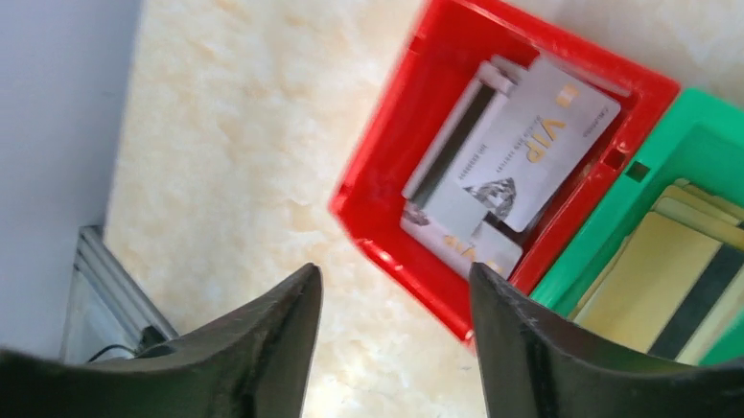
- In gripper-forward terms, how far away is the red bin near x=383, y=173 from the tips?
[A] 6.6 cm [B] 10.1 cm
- [B] 10.1 cm
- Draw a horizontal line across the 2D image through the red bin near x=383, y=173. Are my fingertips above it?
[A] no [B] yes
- [A] no
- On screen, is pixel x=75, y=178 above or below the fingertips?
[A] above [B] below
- [A] above
